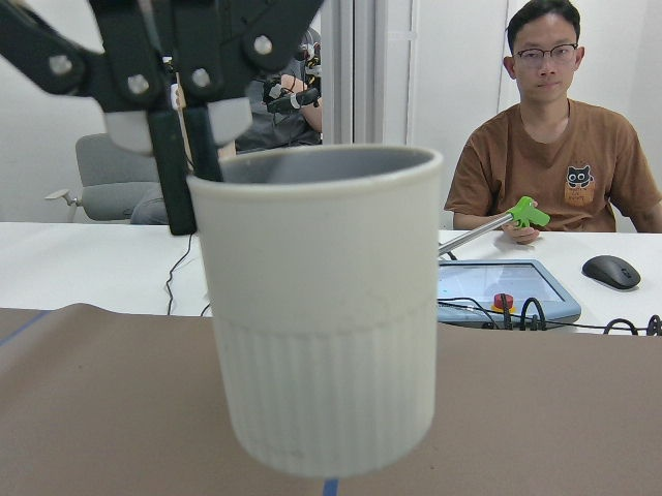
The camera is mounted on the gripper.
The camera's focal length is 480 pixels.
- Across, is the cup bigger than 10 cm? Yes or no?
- no
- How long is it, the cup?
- The longest measurement of the cup is around 10.3 cm.
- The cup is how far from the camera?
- Seen from the camera, the cup lies at a depth of 10.9 cm.
